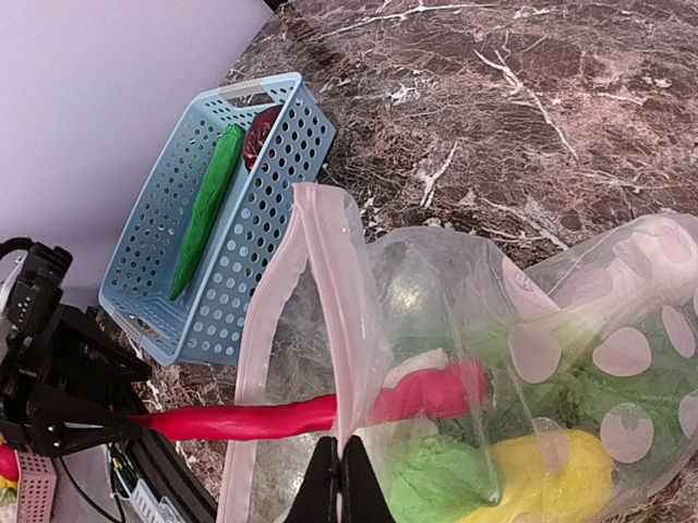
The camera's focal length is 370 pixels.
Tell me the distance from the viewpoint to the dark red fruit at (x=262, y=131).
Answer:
13.3 in
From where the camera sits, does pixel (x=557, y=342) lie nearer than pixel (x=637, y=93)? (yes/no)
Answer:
yes
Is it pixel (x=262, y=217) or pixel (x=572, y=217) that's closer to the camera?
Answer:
pixel (x=572, y=217)
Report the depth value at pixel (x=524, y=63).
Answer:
11.7 in
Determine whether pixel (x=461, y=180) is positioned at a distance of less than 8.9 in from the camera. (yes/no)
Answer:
no
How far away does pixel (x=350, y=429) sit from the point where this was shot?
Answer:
3.6 in
